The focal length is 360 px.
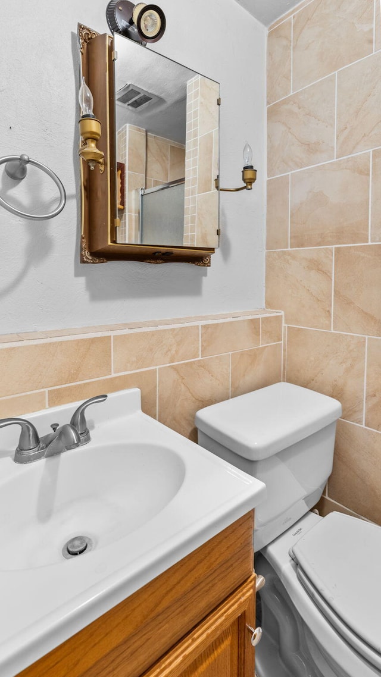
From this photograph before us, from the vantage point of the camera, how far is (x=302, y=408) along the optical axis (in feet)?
3.56

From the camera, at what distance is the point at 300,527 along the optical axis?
110cm

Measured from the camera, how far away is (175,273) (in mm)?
1114

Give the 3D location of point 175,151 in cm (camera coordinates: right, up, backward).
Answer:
(-4, 53, -101)

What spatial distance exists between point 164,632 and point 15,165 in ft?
3.04

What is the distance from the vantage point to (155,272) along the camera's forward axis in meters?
1.06

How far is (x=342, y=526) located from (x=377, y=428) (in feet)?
1.07

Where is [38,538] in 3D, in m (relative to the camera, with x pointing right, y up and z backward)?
(-0.28, -0.37, -0.65)

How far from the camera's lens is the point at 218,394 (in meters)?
1.18

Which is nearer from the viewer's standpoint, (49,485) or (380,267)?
(49,485)

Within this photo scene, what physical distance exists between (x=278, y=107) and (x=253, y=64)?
175 mm

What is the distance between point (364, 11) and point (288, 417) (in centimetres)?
124

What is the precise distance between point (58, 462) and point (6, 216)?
0.55 m

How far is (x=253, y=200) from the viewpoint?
1346 mm

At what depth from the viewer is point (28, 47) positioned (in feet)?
2.62

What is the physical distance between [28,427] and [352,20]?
4.84 feet

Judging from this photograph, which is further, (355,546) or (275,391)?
(275,391)

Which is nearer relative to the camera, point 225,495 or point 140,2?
point 225,495

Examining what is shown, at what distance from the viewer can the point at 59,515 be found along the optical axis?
0.71 meters

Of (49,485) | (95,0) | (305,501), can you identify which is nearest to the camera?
(49,485)

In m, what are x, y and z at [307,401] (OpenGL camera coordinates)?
(0.37, -0.20, -1.13)

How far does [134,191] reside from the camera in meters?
0.93

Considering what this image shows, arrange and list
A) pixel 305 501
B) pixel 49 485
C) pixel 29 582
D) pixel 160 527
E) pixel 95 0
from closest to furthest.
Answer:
pixel 29 582, pixel 160 527, pixel 49 485, pixel 95 0, pixel 305 501
